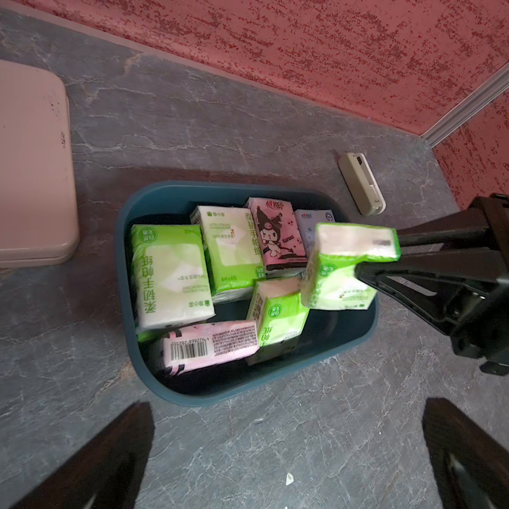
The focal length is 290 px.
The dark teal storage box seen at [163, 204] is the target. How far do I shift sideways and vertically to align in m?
It needs 0.106 m to the left and 0.013 m up.
